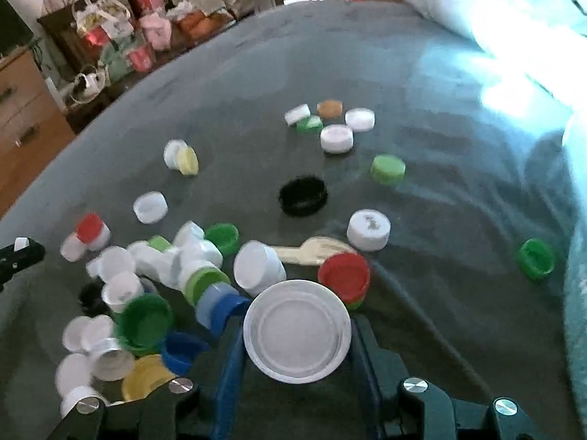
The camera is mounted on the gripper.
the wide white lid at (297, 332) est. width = 39 mm
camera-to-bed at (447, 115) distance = 324 mm
